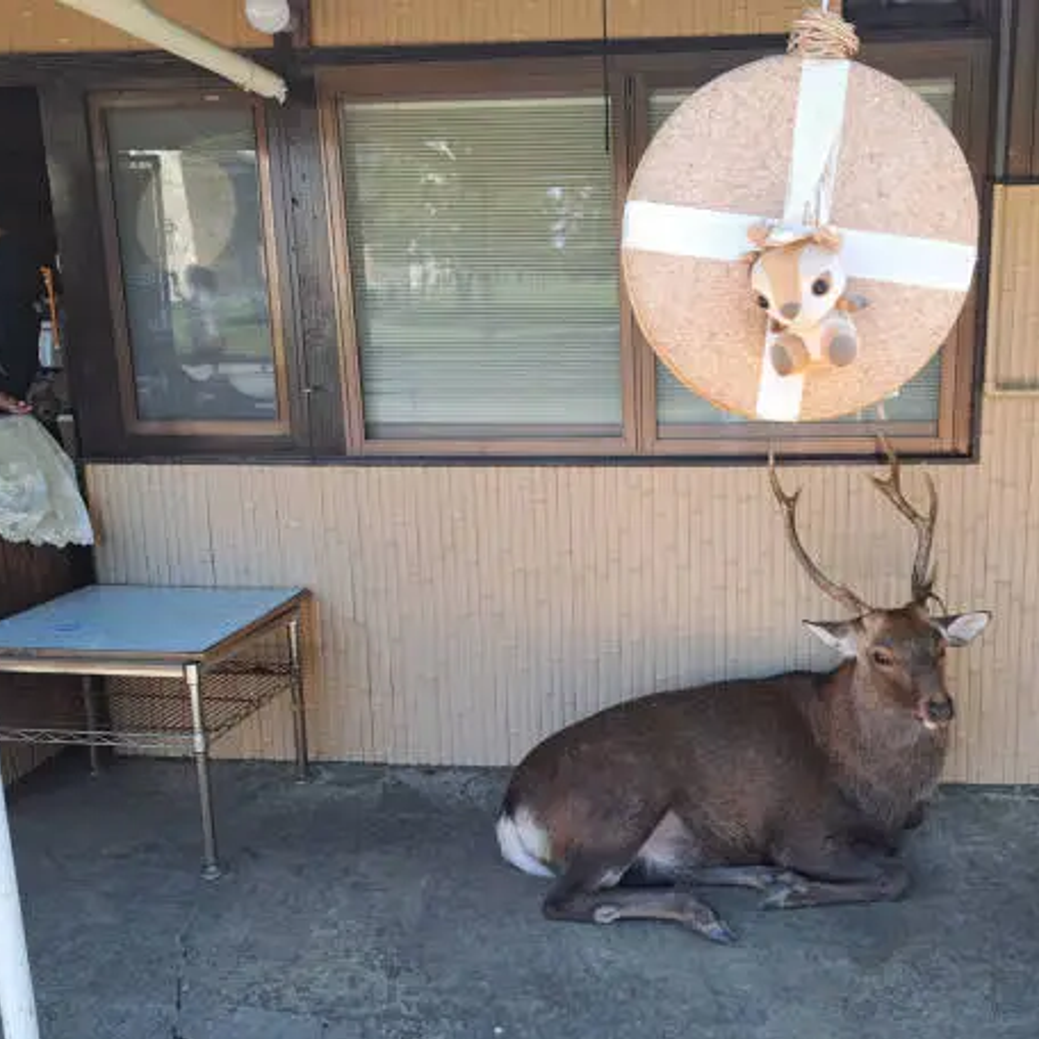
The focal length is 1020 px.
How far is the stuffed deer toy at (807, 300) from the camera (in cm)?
162.4
